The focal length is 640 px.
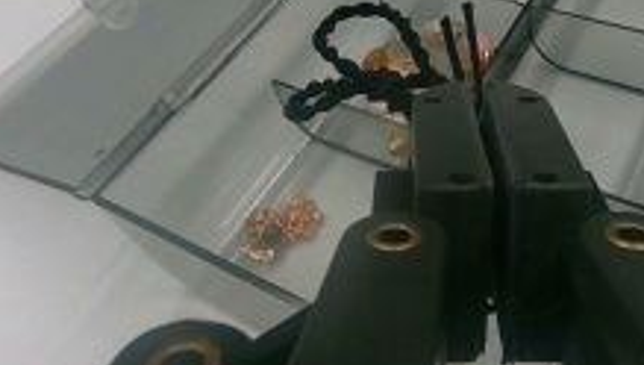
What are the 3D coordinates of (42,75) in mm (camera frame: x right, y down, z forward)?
(-109, -43, 273)

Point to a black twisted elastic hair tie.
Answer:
(354, 60)

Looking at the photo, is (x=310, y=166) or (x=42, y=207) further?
(x=42, y=207)

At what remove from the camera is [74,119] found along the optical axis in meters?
0.253

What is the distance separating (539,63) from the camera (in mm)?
204

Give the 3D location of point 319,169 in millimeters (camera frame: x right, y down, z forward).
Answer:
(0, -4, 207)

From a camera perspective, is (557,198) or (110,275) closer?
(557,198)

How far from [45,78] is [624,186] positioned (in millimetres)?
222

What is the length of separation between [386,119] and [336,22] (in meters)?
0.039

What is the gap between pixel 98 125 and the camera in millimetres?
248

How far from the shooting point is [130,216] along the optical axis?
157 millimetres

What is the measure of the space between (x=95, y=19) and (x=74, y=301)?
0.446 feet

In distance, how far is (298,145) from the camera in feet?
0.698

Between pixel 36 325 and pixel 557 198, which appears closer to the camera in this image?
pixel 557 198

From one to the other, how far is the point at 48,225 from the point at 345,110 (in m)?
0.103

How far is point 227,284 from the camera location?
151 millimetres

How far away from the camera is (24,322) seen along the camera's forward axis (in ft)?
0.673

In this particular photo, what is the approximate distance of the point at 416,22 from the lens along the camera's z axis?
226mm
